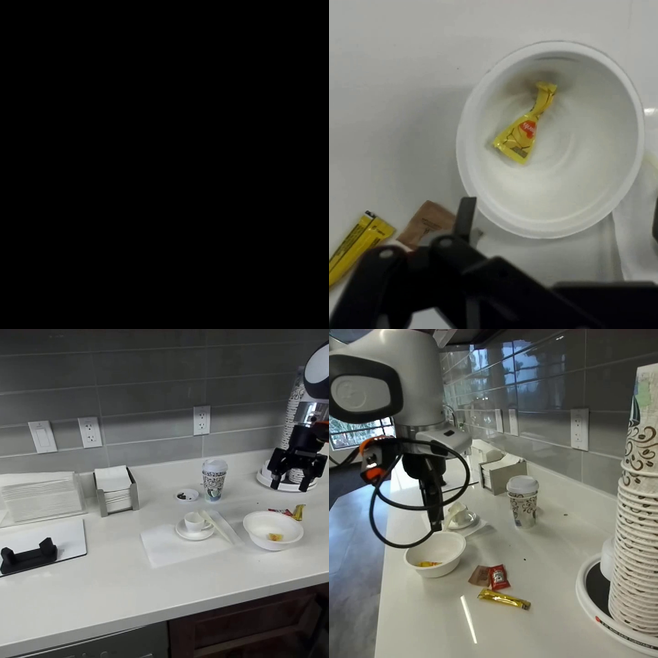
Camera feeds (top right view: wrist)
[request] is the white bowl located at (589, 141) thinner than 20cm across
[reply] Yes.
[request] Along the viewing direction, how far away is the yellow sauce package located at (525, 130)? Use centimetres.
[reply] 29.7cm.
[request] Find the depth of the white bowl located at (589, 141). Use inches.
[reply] 12.3in.
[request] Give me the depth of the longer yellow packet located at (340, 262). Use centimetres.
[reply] 29.2cm.
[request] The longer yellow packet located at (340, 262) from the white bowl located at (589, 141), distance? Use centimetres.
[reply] 24.8cm.
